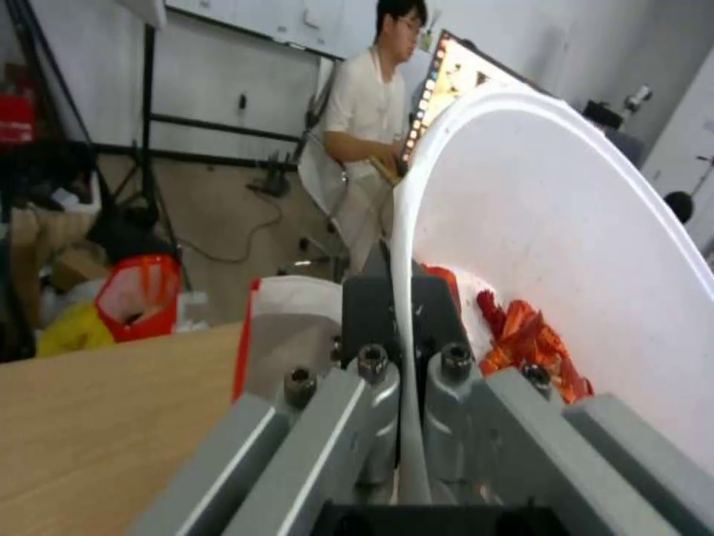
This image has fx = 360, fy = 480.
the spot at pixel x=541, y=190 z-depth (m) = 0.20
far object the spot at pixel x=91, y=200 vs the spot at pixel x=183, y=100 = spot at pixel x=183, y=100
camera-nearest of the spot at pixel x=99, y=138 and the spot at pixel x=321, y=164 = spot at pixel x=321, y=164
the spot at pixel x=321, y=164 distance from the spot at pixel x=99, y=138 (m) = 1.58
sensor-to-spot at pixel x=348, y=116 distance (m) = 1.81
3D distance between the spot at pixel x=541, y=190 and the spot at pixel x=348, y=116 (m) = 1.70
